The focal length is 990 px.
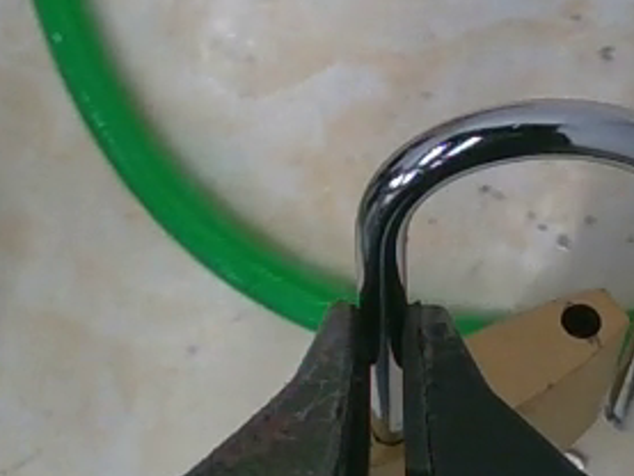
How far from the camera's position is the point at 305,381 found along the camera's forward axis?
112 millimetres

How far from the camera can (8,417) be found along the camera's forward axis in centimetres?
30.2

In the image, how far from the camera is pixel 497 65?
22.2 cm

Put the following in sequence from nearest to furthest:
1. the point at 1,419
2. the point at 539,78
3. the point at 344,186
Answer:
the point at 539,78, the point at 344,186, the point at 1,419

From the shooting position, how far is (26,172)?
0.286 meters

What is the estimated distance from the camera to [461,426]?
9.5 cm

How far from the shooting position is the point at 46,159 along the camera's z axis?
0.927ft

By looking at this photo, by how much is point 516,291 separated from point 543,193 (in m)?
0.024

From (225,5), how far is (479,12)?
0.067 metres

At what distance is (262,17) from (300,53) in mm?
14

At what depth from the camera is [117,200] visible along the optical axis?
274 millimetres

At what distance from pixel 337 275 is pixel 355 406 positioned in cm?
14.2

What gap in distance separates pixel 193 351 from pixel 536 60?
0.119 m

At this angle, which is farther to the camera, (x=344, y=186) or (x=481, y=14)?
(x=344, y=186)

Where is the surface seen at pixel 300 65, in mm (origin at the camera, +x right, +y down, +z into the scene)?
(-3, -43, 244)

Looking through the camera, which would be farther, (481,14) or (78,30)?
(78,30)

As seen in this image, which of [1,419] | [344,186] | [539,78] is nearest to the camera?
[539,78]

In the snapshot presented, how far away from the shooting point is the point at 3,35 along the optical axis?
0.929 feet

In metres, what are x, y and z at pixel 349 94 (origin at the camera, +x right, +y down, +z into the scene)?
(0.008, -0.035, 0.239)

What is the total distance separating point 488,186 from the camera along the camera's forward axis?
22.7 cm

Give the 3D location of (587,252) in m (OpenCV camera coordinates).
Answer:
(0.061, 0.003, 0.219)

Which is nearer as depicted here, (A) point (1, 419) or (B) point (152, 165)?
(B) point (152, 165)

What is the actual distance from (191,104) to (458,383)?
0.548 feet
